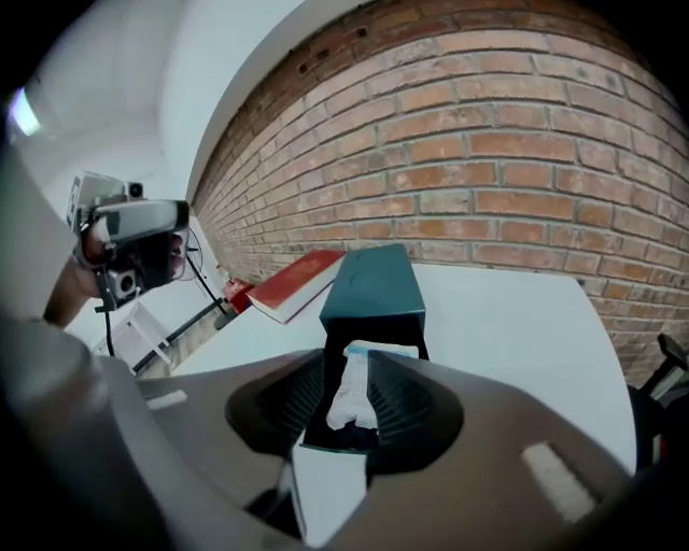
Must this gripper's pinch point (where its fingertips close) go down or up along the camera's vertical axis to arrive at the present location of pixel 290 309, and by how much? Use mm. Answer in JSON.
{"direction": "down", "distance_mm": 29}

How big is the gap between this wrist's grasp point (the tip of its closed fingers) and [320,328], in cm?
20.9

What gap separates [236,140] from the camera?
54.9 cm

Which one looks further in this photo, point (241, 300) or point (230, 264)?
point (230, 264)

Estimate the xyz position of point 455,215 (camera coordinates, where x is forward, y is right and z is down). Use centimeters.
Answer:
(31.2, 24.2, -12.6)

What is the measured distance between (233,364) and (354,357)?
25.9 cm

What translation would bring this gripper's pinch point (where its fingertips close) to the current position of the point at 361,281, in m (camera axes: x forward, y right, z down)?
(0.184, 0.032, -0.036)

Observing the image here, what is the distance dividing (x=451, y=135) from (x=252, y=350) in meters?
0.590

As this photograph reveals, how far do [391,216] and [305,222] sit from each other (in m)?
0.332

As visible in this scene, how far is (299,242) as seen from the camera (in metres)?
0.667

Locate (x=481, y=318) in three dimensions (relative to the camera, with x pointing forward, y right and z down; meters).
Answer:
(0.225, 0.229, 0.078)

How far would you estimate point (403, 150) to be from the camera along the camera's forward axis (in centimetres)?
29.8

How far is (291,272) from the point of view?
17.93 inches

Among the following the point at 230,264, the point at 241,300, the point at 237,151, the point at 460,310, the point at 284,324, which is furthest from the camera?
the point at 230,264

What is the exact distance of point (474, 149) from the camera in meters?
0.221

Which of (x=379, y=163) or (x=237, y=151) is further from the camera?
(x=237, y=151)

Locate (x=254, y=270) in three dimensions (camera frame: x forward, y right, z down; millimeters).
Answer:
(1192, -736, -13)

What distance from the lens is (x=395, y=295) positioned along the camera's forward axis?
235 millimetres

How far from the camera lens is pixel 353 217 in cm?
46.4

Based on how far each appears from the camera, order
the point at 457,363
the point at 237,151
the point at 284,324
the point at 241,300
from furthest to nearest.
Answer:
the point at 241,300 → the point at 237,151 → the point at 284,324 → the point at 457,363

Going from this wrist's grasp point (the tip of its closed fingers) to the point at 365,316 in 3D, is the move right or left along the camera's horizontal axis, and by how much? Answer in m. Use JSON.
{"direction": "right", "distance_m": 0.032}

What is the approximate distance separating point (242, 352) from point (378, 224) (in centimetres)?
45.1

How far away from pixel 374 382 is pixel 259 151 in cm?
78.7

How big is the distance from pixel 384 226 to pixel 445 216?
0.155m

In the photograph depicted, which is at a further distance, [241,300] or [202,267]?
[202,267]

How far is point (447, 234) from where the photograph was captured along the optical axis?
1.126ft

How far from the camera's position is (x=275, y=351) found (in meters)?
0.275
